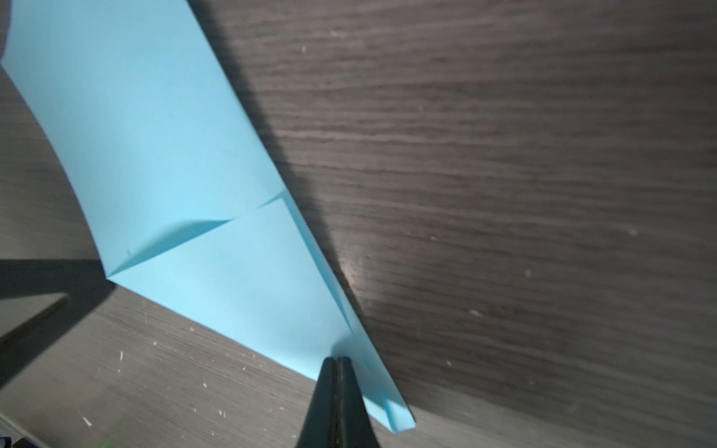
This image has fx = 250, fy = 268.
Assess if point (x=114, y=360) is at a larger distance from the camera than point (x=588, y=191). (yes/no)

yes

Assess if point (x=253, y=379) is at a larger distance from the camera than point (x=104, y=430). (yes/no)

no

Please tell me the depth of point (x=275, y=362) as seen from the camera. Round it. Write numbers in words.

eleven centimetres

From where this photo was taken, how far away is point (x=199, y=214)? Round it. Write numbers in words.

nine centimetres

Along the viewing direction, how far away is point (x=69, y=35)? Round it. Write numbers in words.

eight centimetres

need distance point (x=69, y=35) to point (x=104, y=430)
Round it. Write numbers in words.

twenty-seven centimetres

